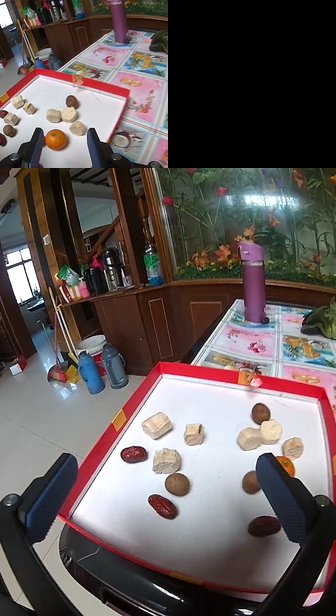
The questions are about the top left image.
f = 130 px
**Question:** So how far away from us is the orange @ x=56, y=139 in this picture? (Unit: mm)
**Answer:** about 186 mm

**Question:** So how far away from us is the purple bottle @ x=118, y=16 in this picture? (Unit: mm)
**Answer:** about 409 mm

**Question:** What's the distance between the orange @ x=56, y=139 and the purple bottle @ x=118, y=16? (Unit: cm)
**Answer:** about 47.2 cm

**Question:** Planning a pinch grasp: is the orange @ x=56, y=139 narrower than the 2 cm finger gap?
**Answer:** nope

